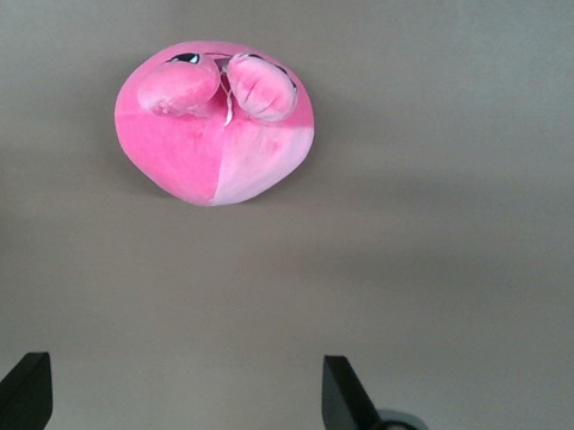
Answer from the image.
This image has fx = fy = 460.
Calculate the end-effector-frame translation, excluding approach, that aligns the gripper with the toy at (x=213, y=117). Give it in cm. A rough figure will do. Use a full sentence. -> Relative to where the gripper currently aims, the toy at (x=213, y=117) lies 1 centimetre to the right and 10 centimetres up.
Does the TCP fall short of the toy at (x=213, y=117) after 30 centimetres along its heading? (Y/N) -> N
